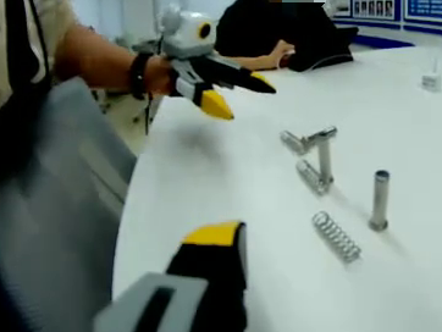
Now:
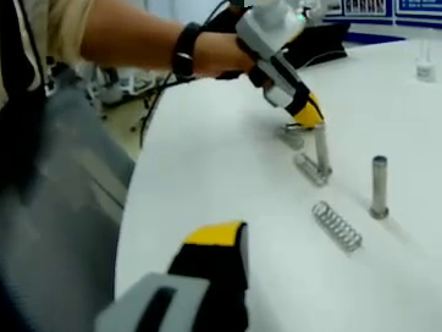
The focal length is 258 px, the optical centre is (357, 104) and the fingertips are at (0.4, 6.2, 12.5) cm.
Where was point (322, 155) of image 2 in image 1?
[325, 163]
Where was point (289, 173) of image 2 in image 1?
[291, 180]
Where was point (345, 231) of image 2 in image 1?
[344, 242]
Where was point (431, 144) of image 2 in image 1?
[433, 157]
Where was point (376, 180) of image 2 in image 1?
[378, 193]
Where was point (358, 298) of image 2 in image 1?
[354, 308]
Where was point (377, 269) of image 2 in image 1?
[374, 280]
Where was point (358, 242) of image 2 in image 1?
[356, 253]
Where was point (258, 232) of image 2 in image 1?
[256, 234]
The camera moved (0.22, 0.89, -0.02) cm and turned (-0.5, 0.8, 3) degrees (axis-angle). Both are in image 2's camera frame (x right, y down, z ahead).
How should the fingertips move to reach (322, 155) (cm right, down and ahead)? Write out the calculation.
Match in image 1: (325, 163)
Lens distortion: small
Without the rotation = (325, 163) rotated by (0.5, -0.8, -3) degrees = (324, 162)
Shift in y = 162 - 155 = 7 px, too small to triangulate
Depth ~ 25.9 cm
Right of the camera ~ -3.5 cm
Down from the camera ~ 5.3 cm
From the fingertips = (right, down, depth) - fingertips = (-3.5, 5.3, 25.9) - (0.4, 6.2, 12.5) = (-3.9, -0.9, 13.4) cm
Between the fingers? no
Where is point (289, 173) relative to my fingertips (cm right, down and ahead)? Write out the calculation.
Match in image 1: (291, 180)
Lens distortion: small
Without the rotation = (291, 180) rotated by (0.5, -0.8, -3) degrees = (291, 181)
Shift in y = 181 - 173 = 8 px, too small to triangulate
Depth ~ 26.6 cm
Right of the camera ~ -7.3 cm
Down from the camera ~ 7.6 cm
From the fingertips = (right, down, depth) - fingertips = (-7.3, 7.6, 26.6) - (0.4, 6.2, 12.5) = (-7.7, 1.4, 14.1) cm
Between the fingers? no
